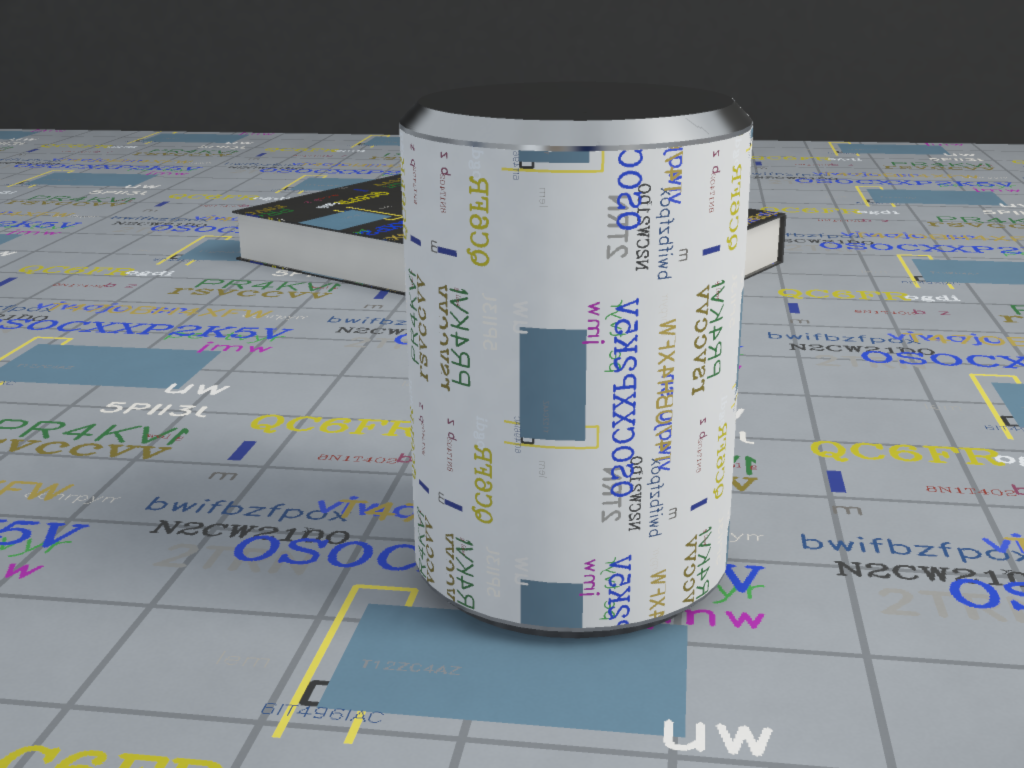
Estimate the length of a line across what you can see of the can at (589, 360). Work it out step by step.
Actual span ≈ 7.0 cm
Edges: (408, 360), (738, 360)
Apparent span = 738 − 408 = 330 px
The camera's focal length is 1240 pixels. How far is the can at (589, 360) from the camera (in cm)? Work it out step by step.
Distance from the camera = focal length × actual span ÷ apparent span = 1240 × 7.0 ÷ 330 = 26.3 cm
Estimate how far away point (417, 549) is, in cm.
28.5
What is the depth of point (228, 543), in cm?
31.0
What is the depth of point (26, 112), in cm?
98.6
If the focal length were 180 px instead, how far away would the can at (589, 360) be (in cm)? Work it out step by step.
Distance from the camera = focal length × actual span ÷ apparent span = 180 × 7.0 ÷ 330 = 3.8 cm
